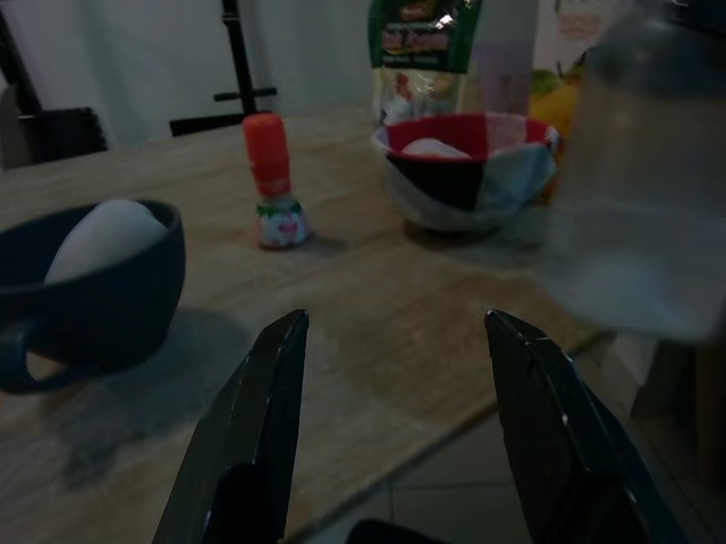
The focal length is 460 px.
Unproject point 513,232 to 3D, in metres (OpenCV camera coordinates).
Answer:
(0.105, -0.026, 0.316)

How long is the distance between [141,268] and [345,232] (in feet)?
0.56

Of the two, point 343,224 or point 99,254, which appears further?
point 343,224

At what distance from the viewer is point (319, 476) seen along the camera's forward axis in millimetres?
160

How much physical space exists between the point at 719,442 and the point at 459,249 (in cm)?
89.7

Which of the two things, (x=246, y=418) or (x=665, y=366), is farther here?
(x=665, y=366)

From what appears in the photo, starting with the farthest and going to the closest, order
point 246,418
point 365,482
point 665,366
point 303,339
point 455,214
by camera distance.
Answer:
point 665,366 > point 455,214 > point 365,482 > point 303,339 > point 246,418

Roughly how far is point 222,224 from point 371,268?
0.15m

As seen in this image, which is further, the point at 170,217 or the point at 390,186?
the point at 390,186

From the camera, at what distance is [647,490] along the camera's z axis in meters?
0.06

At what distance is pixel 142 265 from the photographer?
190 millimetres

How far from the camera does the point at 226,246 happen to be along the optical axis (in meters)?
0.34

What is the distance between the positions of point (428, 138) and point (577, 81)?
11.2 centimetres

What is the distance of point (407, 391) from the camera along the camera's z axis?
19.3 centimetres

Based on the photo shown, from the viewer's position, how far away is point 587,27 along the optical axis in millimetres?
303

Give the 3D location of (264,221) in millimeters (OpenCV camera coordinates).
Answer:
(-68, -34, 316)

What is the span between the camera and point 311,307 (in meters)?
0.25

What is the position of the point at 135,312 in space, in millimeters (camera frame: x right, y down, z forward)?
(-99, 19, 197)

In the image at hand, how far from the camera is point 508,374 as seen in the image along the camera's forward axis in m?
0.09

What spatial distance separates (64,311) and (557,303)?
8.99 inches

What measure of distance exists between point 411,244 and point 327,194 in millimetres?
127

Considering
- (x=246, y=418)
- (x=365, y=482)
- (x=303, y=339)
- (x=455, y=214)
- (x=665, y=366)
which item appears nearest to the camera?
(x=246, y=418)

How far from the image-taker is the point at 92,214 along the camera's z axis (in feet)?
0.73
